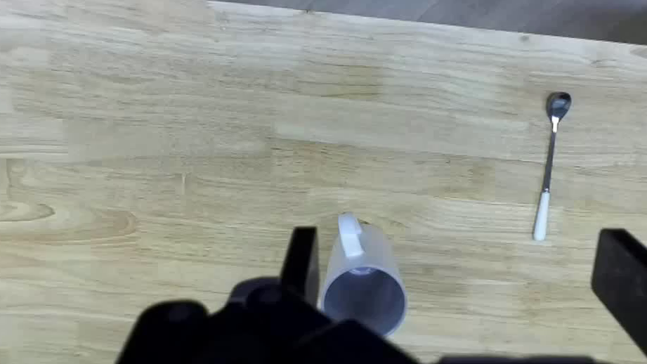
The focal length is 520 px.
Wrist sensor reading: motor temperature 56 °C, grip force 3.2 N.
> Who's closer to the camera, pixel column 268, row 247 or pixel column 389, row 296? Tell me briefly.
pixel column 389, row 296
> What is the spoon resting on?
The spoon is resting on a light wooden surface.
> quick q: pixel column 639, row 339 farther from cam than pixel column 46, row 128? Yes or no?
No.
> Could you estimate how far the spoon at column 550, row 166 is from the camera (centimeters)? Tell me briefly.
Roughly 57.1 cm from the viewpoint.
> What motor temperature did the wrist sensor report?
The wrist sensor reported a motor temperature of 56 °C.
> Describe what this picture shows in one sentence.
A white mug lying on its side and a spoon with a white handle are on a light wooden surface, with dark gripper parts at the edge of the view.
> Taking 100 cm as the threshold, is pixel column 438, row 176 beyond it from the camera? Yes or no?
No.
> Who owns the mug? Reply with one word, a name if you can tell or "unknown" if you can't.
Unknown
